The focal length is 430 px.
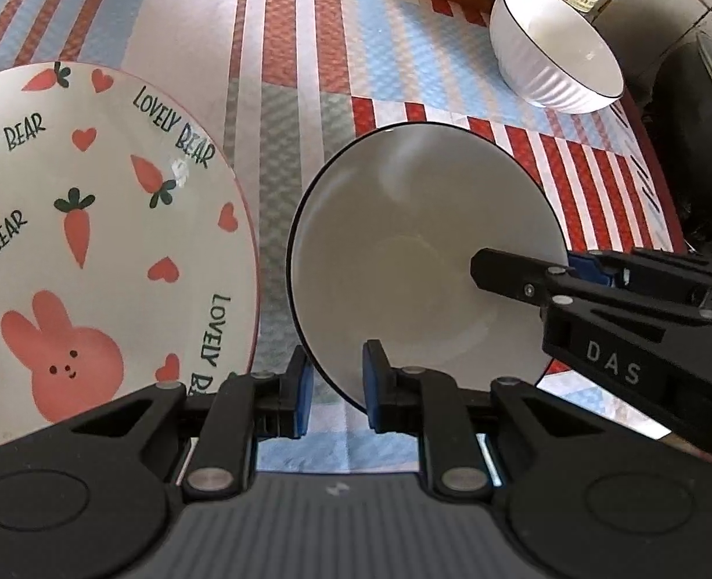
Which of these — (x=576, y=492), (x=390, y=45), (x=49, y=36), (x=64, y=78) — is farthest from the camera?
(x=390, y=45)

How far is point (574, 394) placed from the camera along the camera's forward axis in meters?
0.238

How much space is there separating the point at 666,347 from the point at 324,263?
12.1cm

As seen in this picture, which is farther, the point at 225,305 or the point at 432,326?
the point at 432,326

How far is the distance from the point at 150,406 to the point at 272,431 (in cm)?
3.0

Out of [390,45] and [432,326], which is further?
[390,45]

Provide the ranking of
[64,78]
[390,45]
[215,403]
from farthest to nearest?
[390,45]
[64,78]
[215,403]

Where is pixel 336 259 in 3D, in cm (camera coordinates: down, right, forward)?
(-1.2, -0.8, 16.9)

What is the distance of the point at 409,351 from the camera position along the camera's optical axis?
0.180 metres

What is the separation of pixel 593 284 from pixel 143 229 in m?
0.173

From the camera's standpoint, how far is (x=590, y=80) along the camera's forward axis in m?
0.278

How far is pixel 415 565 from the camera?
0.047m

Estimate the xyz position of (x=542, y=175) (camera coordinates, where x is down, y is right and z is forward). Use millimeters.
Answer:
(-78, 133, 279)

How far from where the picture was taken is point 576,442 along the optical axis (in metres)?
0.069

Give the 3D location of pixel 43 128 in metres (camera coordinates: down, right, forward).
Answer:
(-0.070, -0.141, 0.148)

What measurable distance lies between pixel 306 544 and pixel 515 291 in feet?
0.457

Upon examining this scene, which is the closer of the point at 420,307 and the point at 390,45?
the point at 420,307

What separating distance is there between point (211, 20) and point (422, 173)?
0.587ft

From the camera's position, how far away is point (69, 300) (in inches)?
5.70

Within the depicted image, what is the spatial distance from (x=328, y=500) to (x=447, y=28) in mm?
343

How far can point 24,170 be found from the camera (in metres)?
0.146

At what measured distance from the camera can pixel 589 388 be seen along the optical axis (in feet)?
0.802

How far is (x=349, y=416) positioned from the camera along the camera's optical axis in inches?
7.63
